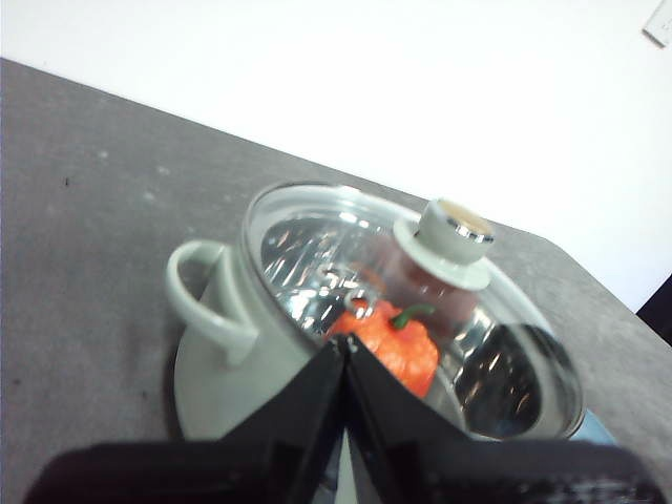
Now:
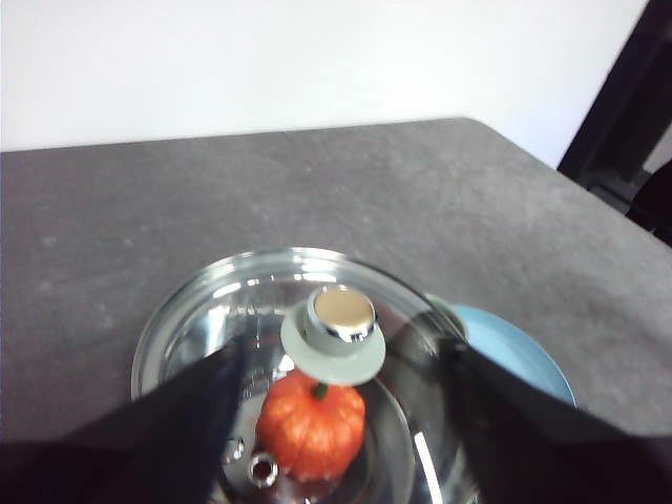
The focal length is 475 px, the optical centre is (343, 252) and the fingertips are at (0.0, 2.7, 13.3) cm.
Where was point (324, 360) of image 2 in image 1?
[433, 258]
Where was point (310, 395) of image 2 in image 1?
[387, 323]
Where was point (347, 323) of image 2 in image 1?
[467, 222]
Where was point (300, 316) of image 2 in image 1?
[414, 224]
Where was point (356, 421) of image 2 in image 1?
[428, 363]
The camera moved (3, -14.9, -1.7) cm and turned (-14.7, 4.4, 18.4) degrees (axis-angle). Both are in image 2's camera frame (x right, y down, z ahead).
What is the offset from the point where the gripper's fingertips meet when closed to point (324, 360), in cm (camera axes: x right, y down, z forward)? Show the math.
Same point in image 1: (433, 258)
Lens distortion: small
Corrected for the turn = (433, 258) rotated by (14.7, -4.4, -18.4) degrees = (376, 112)
Disparity in y = 112 − 360 = -248 px
Pixels from centre = 112 − 252 = -140 px
Depth = (focal length × move down − pixels from centre × move ahead) ÷ disparity = (475 × (-14.9) − (-140) × (-1.7)) ÷ (-248) = (-7077.5 − 238) ÷ (-248) = -7315.5 ÷ (-248) = 29.5 cm
Right of the camera = (x − centre x) × depth ÷ focal length = (324 − 343) × 29.5 ÷ 475 = -1.2 cm
Down from the camera = (y − centre y) × depth ÷ focal length = (360 − 252) × 29.5 ÷ 475 = 6.7 cm
Offset = (right, down, depth) − fingertips = (-1.2, 6.7, 29.5) − (0.0, 2.7, 13.3) = (-1.2, 4.0, 16.2) cm
If I closed now, would that point be between the fingertips? no
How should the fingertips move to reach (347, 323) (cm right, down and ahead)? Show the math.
Same point in image 1: (467, 222)
Lens distortion: small
Corrected for the turn = (467, 222) rotated by (14.7, -4.4, -18.4) degrees = (399, 64)
Disparity in y = 64 − 323 = -259 px
Pixels from centre = 64 − 252 = -188 px
Depth = (focal length × move down − pixels from centre × move ahead) ÷ disparity = (475 × (-14.9) − (-188) × (-1.7)) ÷ (-259) = (-7077.5 − 319.6) ÷ (-259) = -7397.1 ÷ (-259) = 28.6 cm
Right of the camera = (x − centre x) × depth ÷ focal length = (347 − 343) × 28.6 ÷ 475 = 0.2 cm
Down from the camera = (y − centre y) × depth ÷ focal length = (323 − 252) × 28.6 ÷ 475 = 4.3 cm
Offset = (right, down, depth) − fingertips = (0.2, 4.3, 28.6) − (0.0, 2.7, 13.3) = (0.2, 1.6, 15.3) cm
If I closed now, would that point be between the fingertips? no
